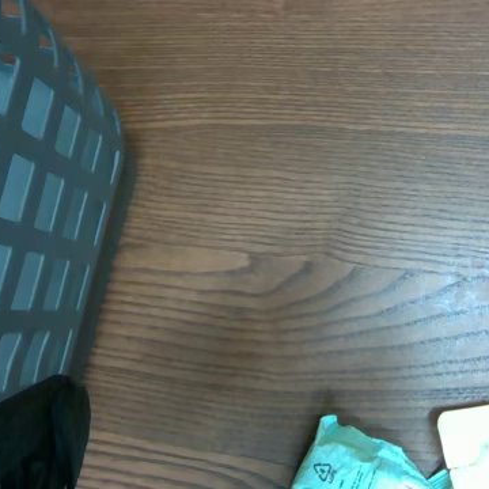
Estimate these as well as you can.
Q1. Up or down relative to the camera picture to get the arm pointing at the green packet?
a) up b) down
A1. b) down

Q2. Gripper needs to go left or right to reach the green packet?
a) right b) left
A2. a) right

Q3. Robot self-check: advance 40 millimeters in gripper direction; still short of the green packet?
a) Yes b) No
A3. a) Yes

